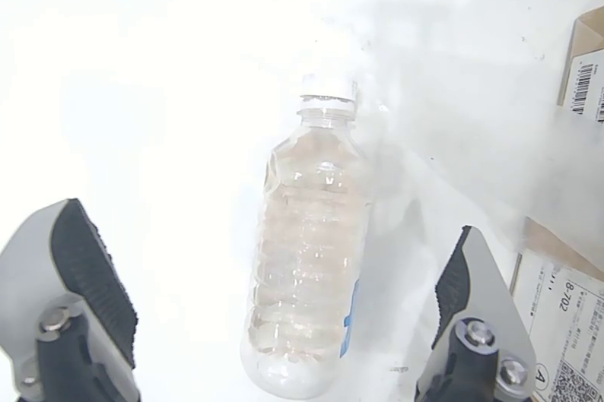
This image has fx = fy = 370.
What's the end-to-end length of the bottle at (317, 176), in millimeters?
176 millimeters
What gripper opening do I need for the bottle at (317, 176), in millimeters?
56 millimeters
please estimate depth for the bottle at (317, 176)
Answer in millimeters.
180 millimeters
